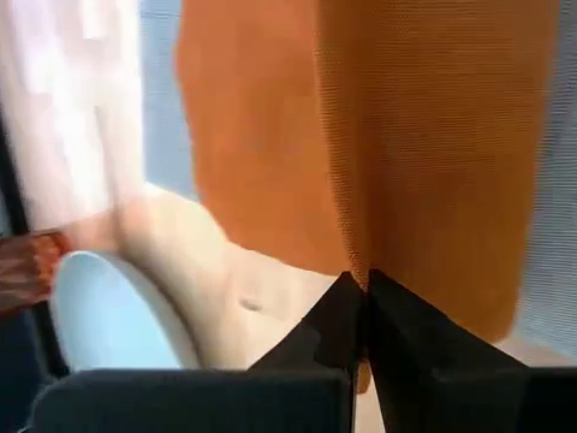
- farther item, pixel (475,144) vs pixel (277,117): pixel (277,117)
- pixel (23,249) depth (from camera) (centimetres): 38.1
- nearer item, pixel (12,262) vs pixel (278,291): pixel (278,291)
- pixel (93,201) z distance from camera (centimetres): 34.9
- direct distance pixel (12,262)–pixel (23,249) (centimetres): 1.5
- pixel (322,321)–pixel (93,201) distance (centimetres): 32.9
- est. distance pixel (475,144) to pixel (277,117) (centimetres): 9.6
- measured depth of pixel (322,321) (centimetres): 7.2
